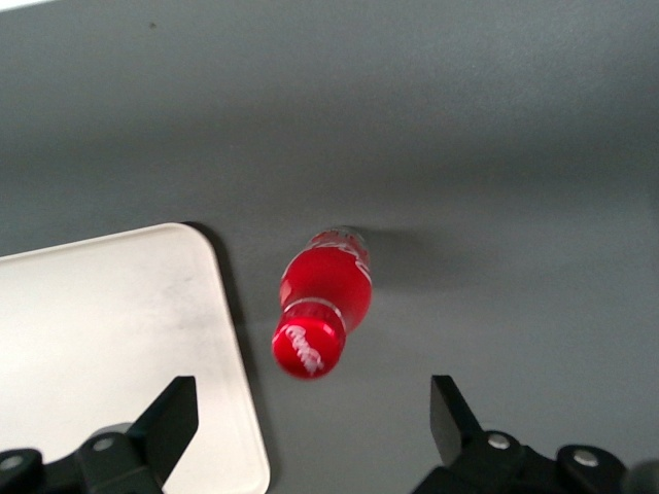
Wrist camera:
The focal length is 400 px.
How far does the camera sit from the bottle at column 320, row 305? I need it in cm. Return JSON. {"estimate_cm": 16}
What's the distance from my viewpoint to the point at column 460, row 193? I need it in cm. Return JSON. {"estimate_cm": 31}
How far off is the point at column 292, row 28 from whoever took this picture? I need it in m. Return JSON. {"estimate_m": 0.30}
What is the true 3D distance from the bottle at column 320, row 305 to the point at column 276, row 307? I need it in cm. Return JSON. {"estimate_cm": 18}
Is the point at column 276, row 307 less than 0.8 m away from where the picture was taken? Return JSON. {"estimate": true}
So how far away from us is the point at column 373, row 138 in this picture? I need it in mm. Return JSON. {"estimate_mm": 311}
